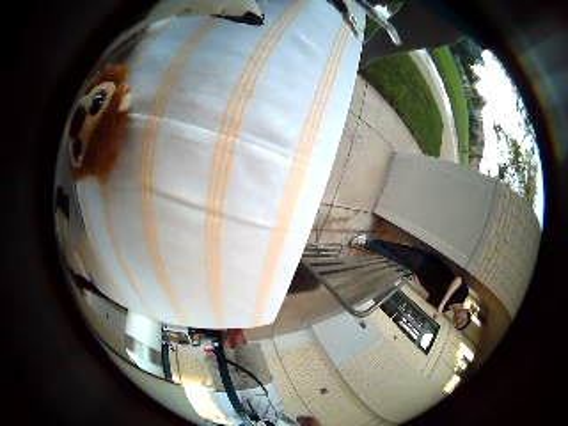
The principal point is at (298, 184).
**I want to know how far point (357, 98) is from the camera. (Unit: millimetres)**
approx. 892 mm

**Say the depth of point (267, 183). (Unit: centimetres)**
approx. 11.1 cm

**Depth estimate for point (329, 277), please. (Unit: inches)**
approx. 11.9 in

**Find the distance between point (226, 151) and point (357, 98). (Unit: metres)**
approx. 1.267 m

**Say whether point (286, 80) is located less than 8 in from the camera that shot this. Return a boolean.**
true

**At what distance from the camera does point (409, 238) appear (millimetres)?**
approx. 1288 mm

